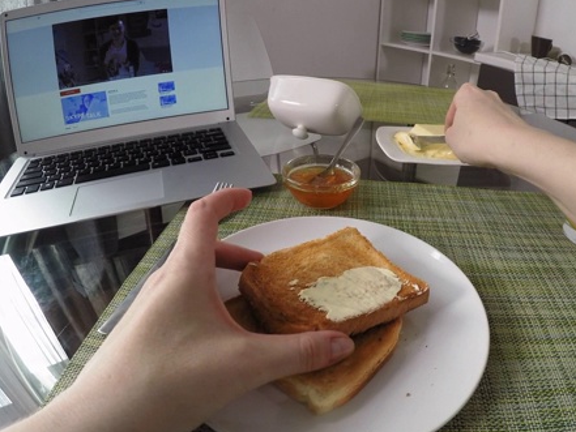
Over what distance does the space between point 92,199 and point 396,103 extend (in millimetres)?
837

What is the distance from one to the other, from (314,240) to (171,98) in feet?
1.84

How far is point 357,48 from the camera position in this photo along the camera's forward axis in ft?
10.3

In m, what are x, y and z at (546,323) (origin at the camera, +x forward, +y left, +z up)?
(0.54, -0.31, -0.13)

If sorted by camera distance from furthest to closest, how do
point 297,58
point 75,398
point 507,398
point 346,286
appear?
point 297,58 → point 346,286 → point 507,398 → point 75,398

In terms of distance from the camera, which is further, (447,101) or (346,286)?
(447,101)

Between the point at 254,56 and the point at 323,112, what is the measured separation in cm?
70

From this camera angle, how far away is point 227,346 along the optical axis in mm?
390

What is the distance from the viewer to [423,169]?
0.93 m

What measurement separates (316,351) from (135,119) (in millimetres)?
764

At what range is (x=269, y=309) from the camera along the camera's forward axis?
0.52 metres

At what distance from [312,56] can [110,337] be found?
2.87 metres

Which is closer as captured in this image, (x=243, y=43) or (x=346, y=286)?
(x=346, y=286)

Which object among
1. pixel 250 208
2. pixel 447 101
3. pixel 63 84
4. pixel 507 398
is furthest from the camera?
pixel 447 101

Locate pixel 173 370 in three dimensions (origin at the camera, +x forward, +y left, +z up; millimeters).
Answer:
(373, 86, -117)

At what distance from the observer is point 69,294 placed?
631 mm

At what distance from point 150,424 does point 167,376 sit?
0.04 meters

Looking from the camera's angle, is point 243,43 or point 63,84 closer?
point 63,84

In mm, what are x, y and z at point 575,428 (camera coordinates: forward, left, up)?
(417, -263, -195)

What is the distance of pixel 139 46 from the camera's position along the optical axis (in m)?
1.01

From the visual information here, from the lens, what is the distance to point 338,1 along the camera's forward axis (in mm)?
2968

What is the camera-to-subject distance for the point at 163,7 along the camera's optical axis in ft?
3.30

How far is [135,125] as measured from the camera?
1023mm
